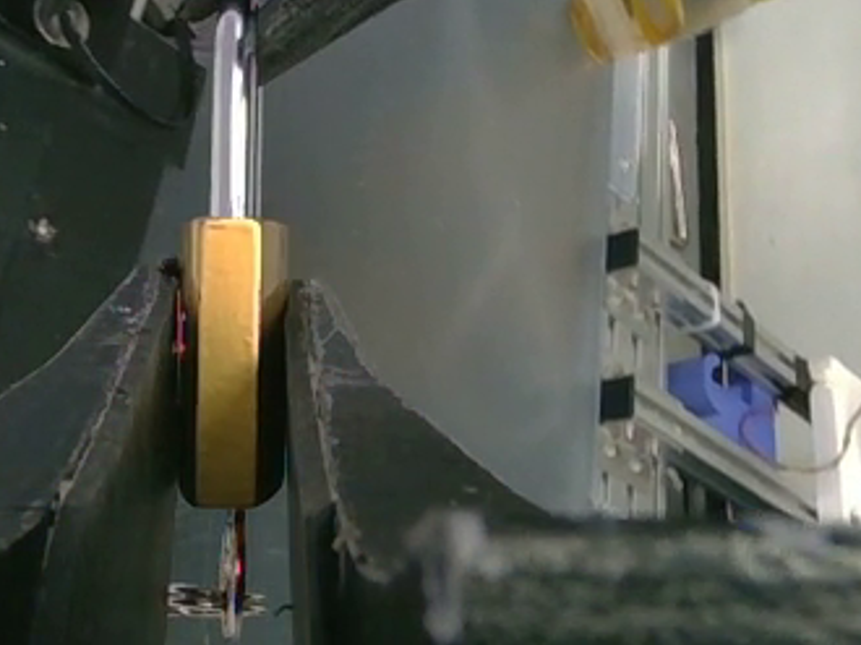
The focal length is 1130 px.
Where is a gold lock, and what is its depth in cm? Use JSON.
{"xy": [236, 246], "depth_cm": 12.4}
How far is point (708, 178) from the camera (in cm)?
275.5
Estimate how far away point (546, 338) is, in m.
0.754
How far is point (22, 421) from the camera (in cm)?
9.2
